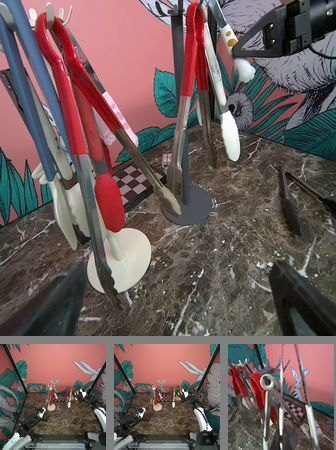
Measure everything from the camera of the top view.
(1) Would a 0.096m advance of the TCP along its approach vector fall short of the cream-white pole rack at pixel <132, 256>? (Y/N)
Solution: Y
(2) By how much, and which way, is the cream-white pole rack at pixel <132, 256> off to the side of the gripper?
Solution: 9.5cm to the left or so.
